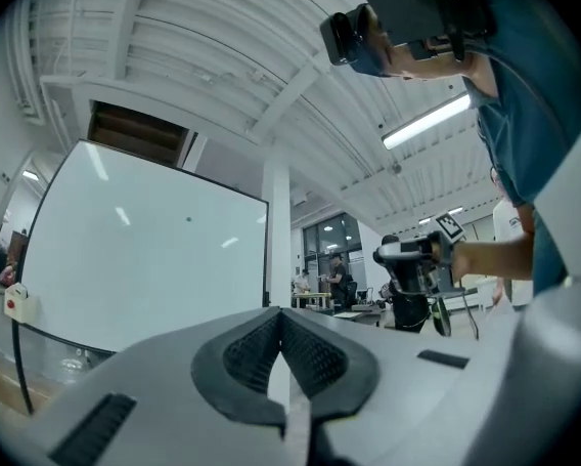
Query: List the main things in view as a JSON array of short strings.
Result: ["whiteboard", "gripper jaws", "person in a teal top", "ceiling light", "white column", "person in the background", "windows"]
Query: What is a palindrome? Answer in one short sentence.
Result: A palindrome is a word or phrase that reads the same forwards and backwards.
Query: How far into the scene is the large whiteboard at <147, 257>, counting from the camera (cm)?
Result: 47
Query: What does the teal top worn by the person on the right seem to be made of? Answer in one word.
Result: Fabric
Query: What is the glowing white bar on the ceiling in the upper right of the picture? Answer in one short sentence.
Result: It is a long ceiling light.
